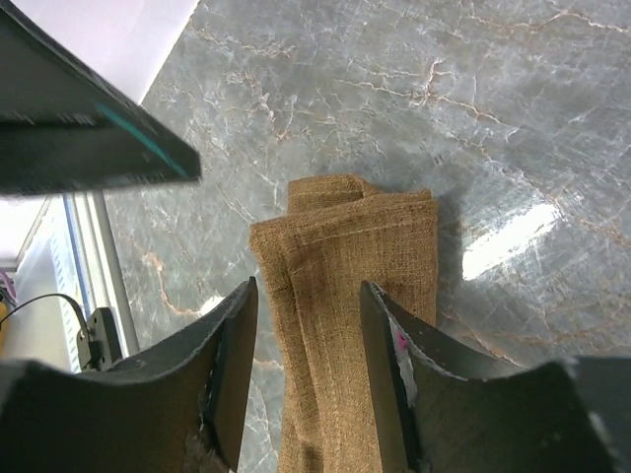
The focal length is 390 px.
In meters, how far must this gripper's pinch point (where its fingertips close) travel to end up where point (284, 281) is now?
0.021

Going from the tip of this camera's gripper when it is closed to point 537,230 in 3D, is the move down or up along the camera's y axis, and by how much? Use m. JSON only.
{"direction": "up", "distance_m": 0.024}

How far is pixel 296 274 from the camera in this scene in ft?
0.541

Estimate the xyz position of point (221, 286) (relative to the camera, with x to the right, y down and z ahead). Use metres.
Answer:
(-0.063, 0.033, 0.264)

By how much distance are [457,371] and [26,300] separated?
652 mm

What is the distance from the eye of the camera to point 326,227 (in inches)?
6.36

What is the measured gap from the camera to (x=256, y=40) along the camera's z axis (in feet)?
0.828

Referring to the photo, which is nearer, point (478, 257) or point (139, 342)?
point (478, 257)

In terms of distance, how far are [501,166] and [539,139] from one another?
1.6 cm

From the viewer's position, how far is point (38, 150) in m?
0.126

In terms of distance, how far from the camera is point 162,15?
0.337 metres

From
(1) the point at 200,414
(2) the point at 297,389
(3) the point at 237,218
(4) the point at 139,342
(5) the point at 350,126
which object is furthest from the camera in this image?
(4) the point at 139,342

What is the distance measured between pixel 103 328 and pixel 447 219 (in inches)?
13.11

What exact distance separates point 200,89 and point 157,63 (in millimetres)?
80

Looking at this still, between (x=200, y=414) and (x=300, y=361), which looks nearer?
(x=200, y=414)

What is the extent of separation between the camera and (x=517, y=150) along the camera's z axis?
0.149m

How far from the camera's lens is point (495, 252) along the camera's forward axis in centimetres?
15.3

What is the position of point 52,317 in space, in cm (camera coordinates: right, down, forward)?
(-32.4, 10.0, 47.3)

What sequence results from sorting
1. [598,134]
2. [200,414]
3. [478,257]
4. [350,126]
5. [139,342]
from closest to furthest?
[200,414] < [598,134] < [478,257] < [350,126] < [139,342]

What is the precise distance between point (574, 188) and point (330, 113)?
122 millimetres

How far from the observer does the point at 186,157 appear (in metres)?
0.149

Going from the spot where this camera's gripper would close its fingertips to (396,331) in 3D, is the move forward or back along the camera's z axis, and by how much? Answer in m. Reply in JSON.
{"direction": "back", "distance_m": 0.053}

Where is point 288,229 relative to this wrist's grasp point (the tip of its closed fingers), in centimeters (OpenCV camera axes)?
(-0.9, -2.4, 1.4)

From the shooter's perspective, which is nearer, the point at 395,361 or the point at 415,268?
the point at 395,361

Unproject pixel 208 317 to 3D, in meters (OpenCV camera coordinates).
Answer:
(-0.029, 0.022, 0.107)

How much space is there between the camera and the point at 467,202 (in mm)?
161
